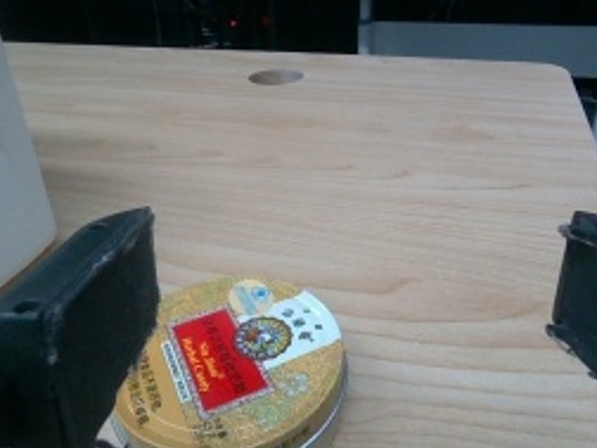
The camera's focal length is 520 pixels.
At what distance from the camera does the round gold tin at x=230, y=387 appear, in mm? Don't use digits.
One hundred forty-three millimetres.
Quick one: the spot at x=195, y=368 nearer the lens than the spot at x=297, y=110?
Yes.
How far is the round gold tin at x=230, y=387 to the spot at x=479, y=363, in mm? Don't use digits.
Eighty-seven millimetres.
Estimate the real-world distance between the spot at x=368, y=328 and the spot at x=576, y=385. [mm] Don't use digits.
Seventy-one millimetres.
Where along the depth axis is the spot at x=368, y=328, counting from the camera, in mm? Don't use digits.
One hundred ninety-three millimetres.
Give me the depth of the spot at x=479, y=363. [mm] Don't use digits.
One hundred seventy-six millimetres.
Distance of the spot at x=22, y=34 from the lens, in mm? Don't use digits.
One thousand nine hundred eleven millimetres.
Checking: how far is the spot at x=195, y=368 from the spot at x=22, y=34, in mm? Don't use digits.
Two thousand one hundred sixty-one millimetres.
